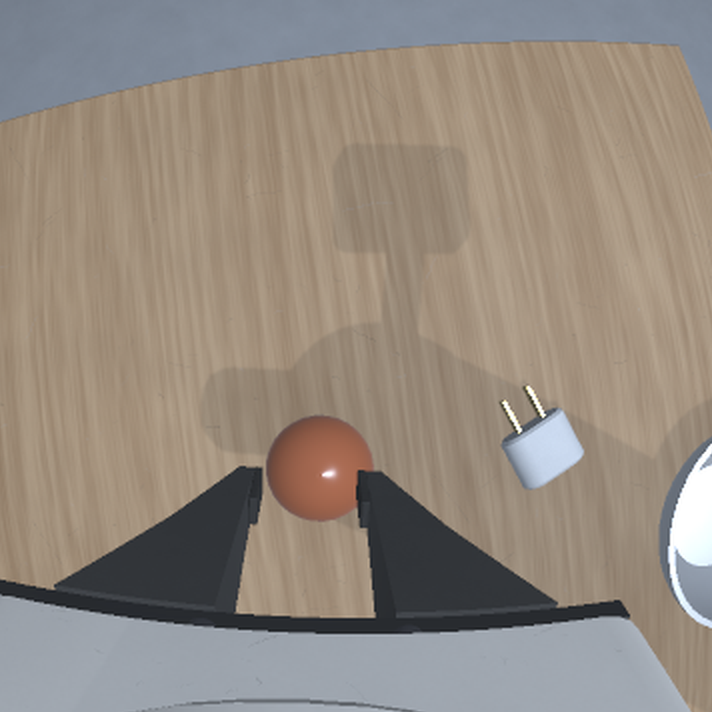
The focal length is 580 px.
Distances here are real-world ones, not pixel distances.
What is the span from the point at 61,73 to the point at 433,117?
3.060 ft

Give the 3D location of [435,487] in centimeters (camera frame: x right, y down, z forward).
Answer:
(3.5, 5.8, 24.9)

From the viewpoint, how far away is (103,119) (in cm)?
25.5

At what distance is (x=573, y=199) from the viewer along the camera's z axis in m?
0.26

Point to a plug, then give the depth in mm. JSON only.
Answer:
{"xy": [541, 445], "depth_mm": 236}

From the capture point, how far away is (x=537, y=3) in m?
0.93

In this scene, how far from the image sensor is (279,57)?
89.1 cm

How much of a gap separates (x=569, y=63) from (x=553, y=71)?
1.3 cm

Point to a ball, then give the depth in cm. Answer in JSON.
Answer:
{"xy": [317, 467], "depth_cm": 20.6}

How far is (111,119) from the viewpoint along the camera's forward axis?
255mm

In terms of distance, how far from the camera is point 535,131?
264 mm

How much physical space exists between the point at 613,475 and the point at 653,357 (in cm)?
6.0

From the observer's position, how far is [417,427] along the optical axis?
0.25 m

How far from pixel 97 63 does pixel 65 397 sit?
2.960 feet

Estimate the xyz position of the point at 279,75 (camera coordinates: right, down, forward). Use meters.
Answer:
(-0.037, -0.139, 0.261)

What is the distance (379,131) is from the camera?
26.0 centimetres
